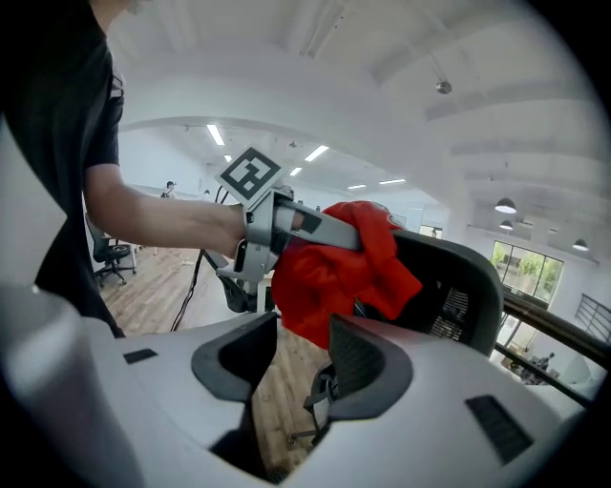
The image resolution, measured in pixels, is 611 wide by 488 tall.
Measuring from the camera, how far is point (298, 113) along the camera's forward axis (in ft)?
4.812

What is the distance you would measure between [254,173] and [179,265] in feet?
10.360

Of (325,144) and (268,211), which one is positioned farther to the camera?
(325,144)

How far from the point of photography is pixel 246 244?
0.167 meters

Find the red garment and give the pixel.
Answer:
[334, 271]

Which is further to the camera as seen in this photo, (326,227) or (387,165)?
(387,165)

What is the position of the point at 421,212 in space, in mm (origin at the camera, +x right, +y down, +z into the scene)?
(4376, -1140, 4490)

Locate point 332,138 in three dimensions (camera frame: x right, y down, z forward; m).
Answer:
(0.387, -1.436, 1.725)

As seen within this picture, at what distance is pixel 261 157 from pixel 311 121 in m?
2.042

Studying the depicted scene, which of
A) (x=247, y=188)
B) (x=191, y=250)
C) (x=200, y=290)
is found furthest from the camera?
(x=191, y=250)

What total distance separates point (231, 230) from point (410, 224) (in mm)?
6247

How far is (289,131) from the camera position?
1557 mm

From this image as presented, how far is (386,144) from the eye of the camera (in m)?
1.987

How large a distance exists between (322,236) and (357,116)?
2.515 meters

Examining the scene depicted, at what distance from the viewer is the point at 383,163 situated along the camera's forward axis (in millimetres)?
2123

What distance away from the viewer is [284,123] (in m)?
1.463

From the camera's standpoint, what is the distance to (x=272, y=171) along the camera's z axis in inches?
5.80

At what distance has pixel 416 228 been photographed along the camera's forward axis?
15.140 ft
